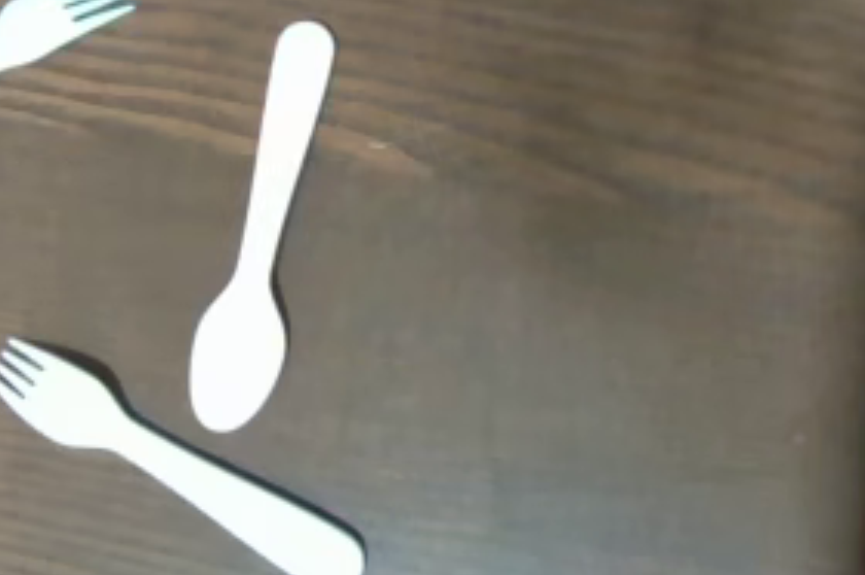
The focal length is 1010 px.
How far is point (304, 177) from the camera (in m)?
0.39
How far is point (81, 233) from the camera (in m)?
0.39
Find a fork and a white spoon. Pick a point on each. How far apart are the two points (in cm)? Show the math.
Fork: at (69, 7), depth ≈ 39.7 cm
White spoon: at (242, 332), depth ≈ 37.8 cm
Gap in the image plane ≈ 14.9 cm
Depth gap = 39.7 − 37.8 = 1.9 cm
Straight-line distance = √(gap in the image plane² + depth gap²) = √(14.9² + 1.9²) = 15.0 cm
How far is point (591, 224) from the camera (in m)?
0.39
